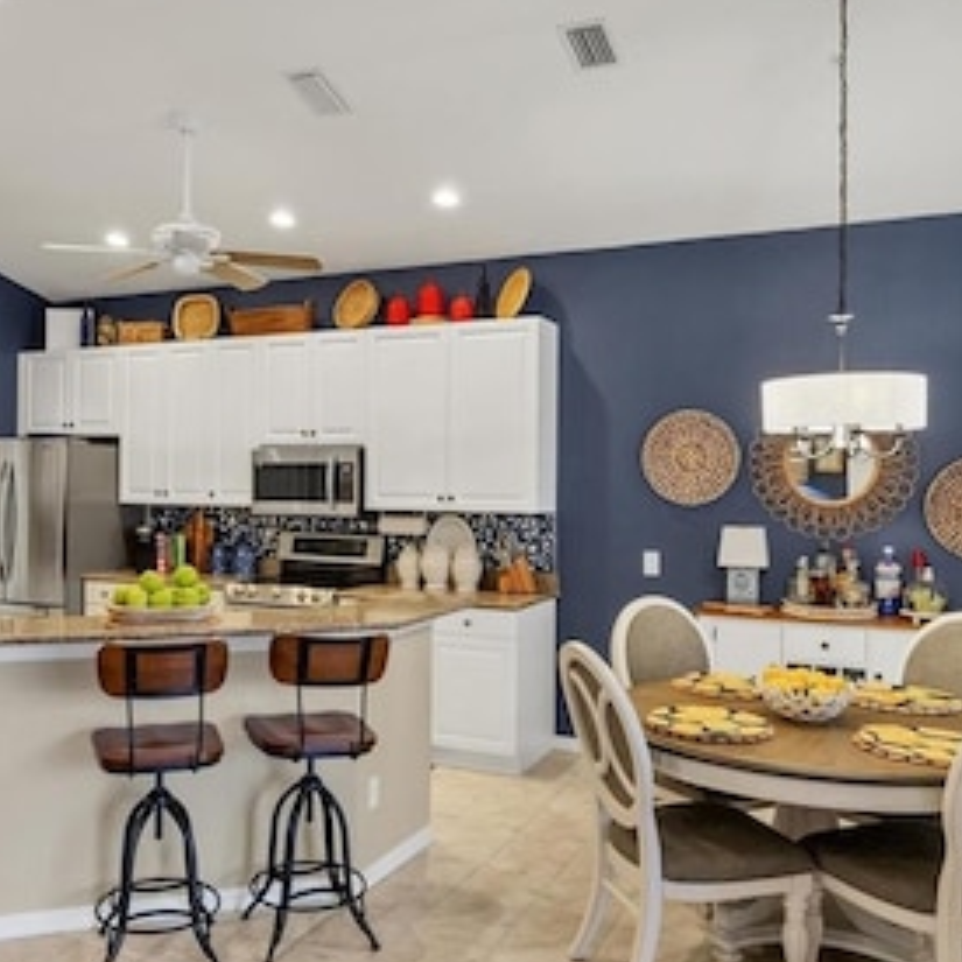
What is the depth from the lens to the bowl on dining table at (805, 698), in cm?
348.8
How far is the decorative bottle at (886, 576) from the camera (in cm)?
513.3
